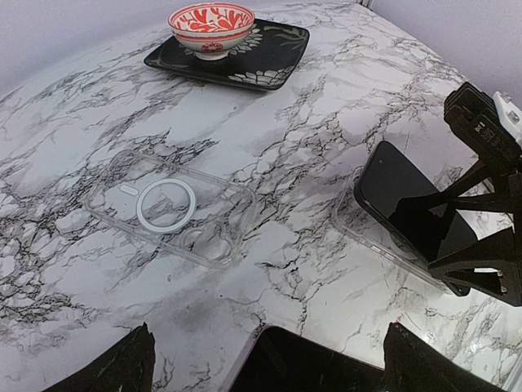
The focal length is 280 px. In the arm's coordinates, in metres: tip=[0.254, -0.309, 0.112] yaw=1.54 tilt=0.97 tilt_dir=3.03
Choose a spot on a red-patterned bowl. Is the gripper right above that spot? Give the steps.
Red-patterned bowl: at (212, 23)
Spot straight below the gripper: (254, 347)
Gap right in the picture ≈ -0.071 m
Gap up in the picture ≈ 0.403 m
Picture right, in the arm's axes = (cos(yaw), sin(yaw)) = (cos(1.54), sin(1.54)) = (0.031, 1.000)
Picture up, in the arm's axes = (-sin(yaw), cos(yaw)) = (-1.000, 0.031)
Move = gap right × picture right + gap up × picture up = -0.071 × (0.031, 1.000) + 0.403 × (-1.000, 0.031) = (-0.405, -0.059) m
New position = tip + move = (0.254, -0.309) + (-0.405, -0.059) = (-0.151, -0.368) m
Distance to move = √((-0.405)² + (-0.059)²) = 0.409 m
Lined up (within 0.02 m)? 0.409 ≥ 0.02, so no
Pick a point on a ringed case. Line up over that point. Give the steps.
Ringed case: at (167, 207)
Spot straight below the gripper: (254, 347)
Gap right in the picture ≈ -0.078 m
Gap up in the picture ≈ 0.113 m
Picture right, in the arm's axes = (cos(yaw), sin(yaw)) = (cos(1.54), sin(1.54)) = (0.031, 1.000)
Picture up, in the arm's axes = (-sin(yaw), cos(yaw)) = (-1.000, 0.031)
Move = gap right × picture right + gap up × picture up = -0.078 × (0.031, 1.000) + 0.113 × (-1.000, 0.031) = (-0.115, -0.074) m
New position = tip + move = (0.254, -0.309) + (-0.115, -0.074) = (0.139, -0.383) m
Distance to move = √((-0.115)² + (-0.074)²) = 0.137 m
Lined up before moving (within 0.02 m)? 0.137 ≥ 0.02, so no
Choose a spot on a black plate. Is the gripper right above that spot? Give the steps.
Black plate: at (269, 61)
Spot straight below the gripper: (254, 347)
Gap right in the picture ≈ 0.016 m
Gap up in the picture ≈ 0.341 m
Picture right, in the arm's axes = (cos(yaw), sin(yaw)) = (cos(1.54), sin(1.54)) = (0.031, 1.000)
Picture up, in the arm's axes = (-sin(yaw), cos(yaw)) = (-1.000, 0.031)
Move = gap right × picture right + gap up × picture up = 0.016 × (0.031, 1.000) + 0.341 × (-1.000, 0.031) = (-0.341, 0.027) m
New position = tip + move = (0.254, -0.309) + (-0.341, 0.027) = (-0.087, -0.282) m
Distance to move = √((-0.341)² + 0.027²) = 0.342 m
Lined up (within 0.02 m)? 0.342 ≥ 0.02, so no
